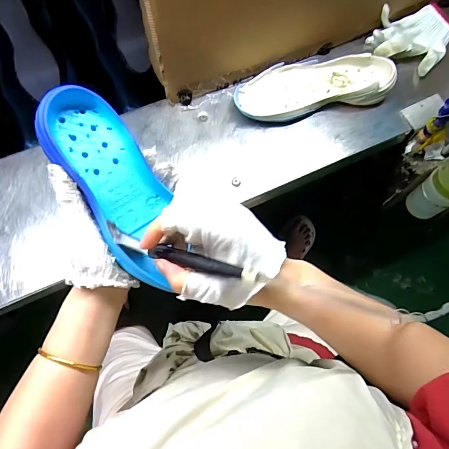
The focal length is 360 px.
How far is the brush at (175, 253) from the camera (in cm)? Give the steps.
Opposite edges: (109, 230), (241, 276)
True size across the view ~ 11.9 cm
Size in pixels = sqrt((241 - 109)**2 + (276 - 230)**2) = 140 px
Depth = focal length * true size / size in pixels = 360 * 11.9 / 140 = 30.6 cm
